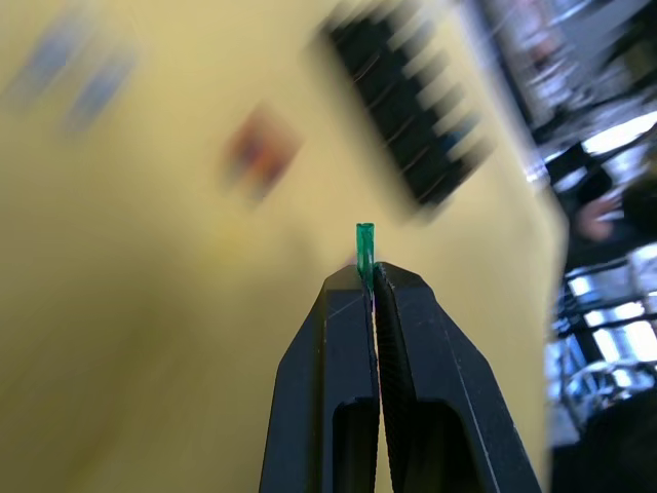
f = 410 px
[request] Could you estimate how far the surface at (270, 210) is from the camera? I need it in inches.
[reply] Close to 5.4in.
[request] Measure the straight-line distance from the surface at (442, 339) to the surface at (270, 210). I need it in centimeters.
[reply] About 8.4cm.
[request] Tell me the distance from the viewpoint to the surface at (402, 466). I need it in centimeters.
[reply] I'd estimate 6.5cm.
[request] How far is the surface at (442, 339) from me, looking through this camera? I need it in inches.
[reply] 2.6in or so.
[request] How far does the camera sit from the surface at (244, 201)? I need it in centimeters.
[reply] The depth is 12.9cm.
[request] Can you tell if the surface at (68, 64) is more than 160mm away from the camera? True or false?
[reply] false
